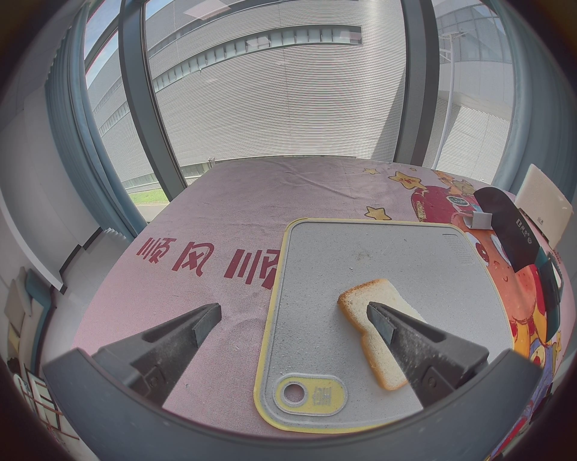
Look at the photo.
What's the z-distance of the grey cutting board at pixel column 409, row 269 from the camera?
130 mm
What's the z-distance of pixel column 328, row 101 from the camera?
529 mm
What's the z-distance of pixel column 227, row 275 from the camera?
150 mm
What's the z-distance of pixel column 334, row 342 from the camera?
95 mm
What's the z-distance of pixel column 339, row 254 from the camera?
153 mm
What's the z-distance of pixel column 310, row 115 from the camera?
587 mm
